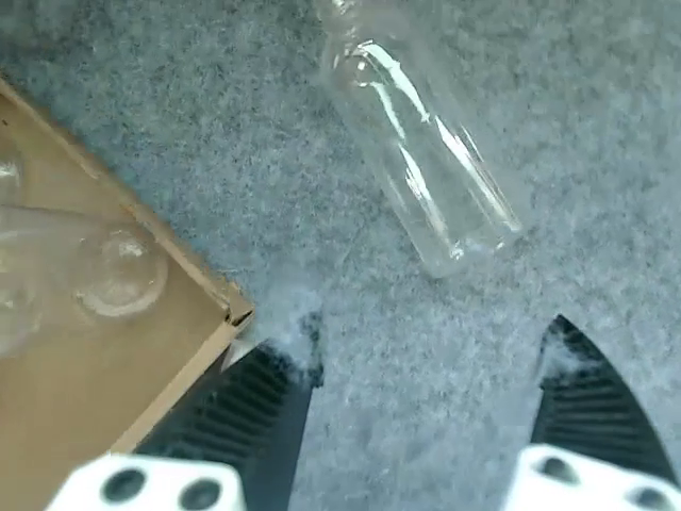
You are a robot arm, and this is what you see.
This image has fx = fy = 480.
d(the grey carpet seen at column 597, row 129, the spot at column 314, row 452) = 175 mm
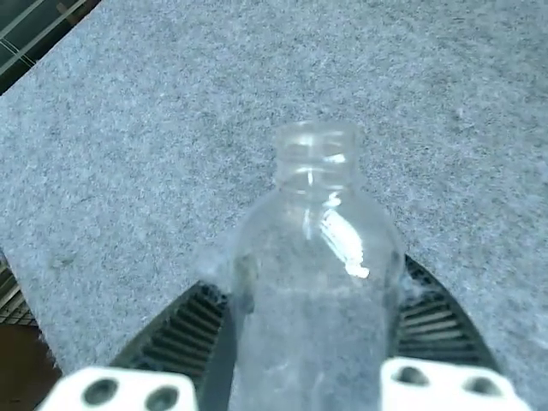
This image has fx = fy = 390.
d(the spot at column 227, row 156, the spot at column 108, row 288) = 111 mm
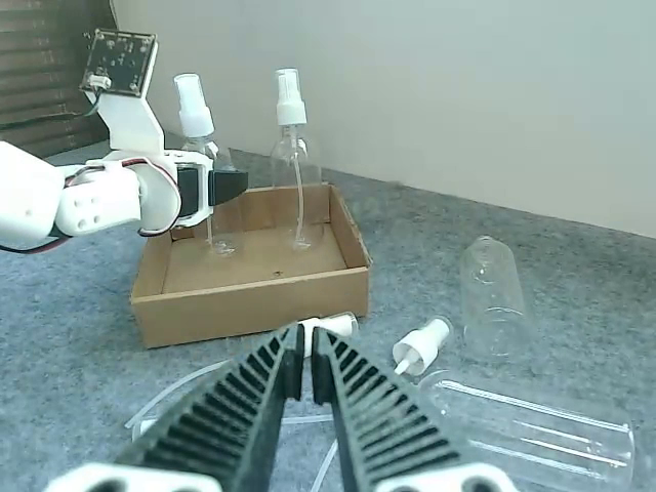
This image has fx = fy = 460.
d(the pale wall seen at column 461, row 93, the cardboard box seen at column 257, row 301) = 280 mm
